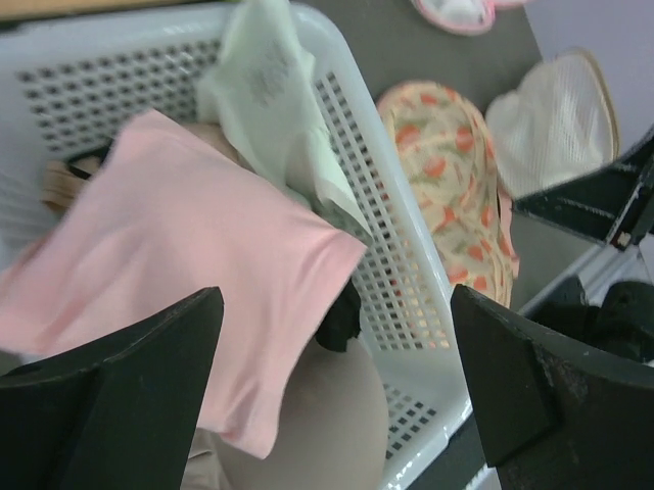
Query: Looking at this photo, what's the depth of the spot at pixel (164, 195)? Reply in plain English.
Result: Depth: 20.5 centimetres.
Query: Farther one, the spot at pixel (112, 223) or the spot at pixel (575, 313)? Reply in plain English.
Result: The more distant is the spot at pixel (575, 313).
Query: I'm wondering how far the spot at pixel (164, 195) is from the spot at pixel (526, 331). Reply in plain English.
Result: Just about 17.9 centimetres.
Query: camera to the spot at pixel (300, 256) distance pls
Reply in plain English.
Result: I'd say 22.8 centimetres.
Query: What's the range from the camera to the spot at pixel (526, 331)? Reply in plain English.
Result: 9.7 centimetres.
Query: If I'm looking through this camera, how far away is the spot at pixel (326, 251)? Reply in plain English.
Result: 24.0 centimetres, roughly.
